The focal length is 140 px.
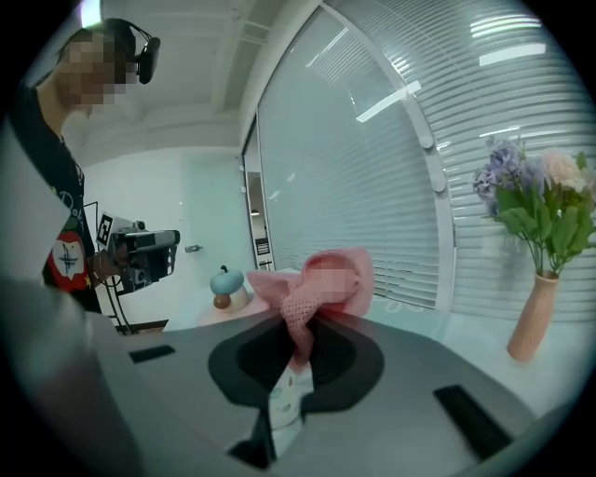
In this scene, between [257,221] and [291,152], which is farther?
[257,221]

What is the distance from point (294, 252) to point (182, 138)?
244.7 centimetres

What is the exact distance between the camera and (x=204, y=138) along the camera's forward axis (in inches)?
65.31

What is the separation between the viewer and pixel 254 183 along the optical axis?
209.3 cm

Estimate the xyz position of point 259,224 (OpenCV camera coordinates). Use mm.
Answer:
(-655, -225, 2226)

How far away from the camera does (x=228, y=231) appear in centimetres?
187.8

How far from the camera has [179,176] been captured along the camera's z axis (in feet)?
4.945

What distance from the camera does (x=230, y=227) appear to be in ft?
6.199

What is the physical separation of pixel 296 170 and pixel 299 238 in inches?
14.48

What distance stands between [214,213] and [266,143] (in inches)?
50.28

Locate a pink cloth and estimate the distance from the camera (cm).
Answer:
[317, 289], 9.4 cm

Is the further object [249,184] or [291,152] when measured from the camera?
[249,184]

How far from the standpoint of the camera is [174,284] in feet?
4.842

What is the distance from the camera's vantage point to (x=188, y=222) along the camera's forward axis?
1599mm

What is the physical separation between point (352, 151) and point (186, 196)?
2.103 m

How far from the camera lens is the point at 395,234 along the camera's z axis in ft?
1.107

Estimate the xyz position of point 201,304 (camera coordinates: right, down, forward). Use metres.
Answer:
(-0.375, 0.254, 0.445)

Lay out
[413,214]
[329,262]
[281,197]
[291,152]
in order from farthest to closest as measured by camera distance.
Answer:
[281,197] > [291,152] > [413,214] > [329,262]
